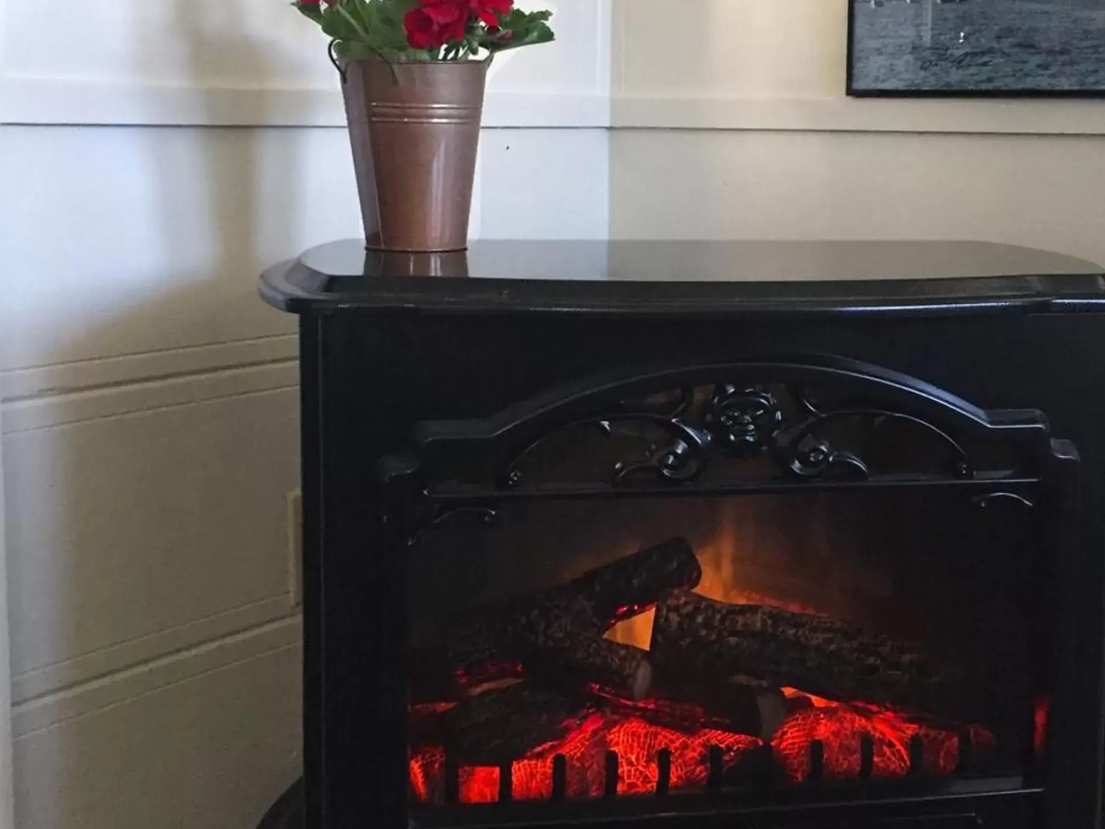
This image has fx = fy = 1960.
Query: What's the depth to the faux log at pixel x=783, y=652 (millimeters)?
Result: Roughly 1431 mm.
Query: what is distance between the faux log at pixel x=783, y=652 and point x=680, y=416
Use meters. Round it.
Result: Somewhere around 0.22 m.
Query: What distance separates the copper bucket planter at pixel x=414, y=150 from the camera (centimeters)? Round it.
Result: 141 cm from the camera.
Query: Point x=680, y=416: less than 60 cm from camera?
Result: no
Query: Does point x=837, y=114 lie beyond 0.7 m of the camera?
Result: yes
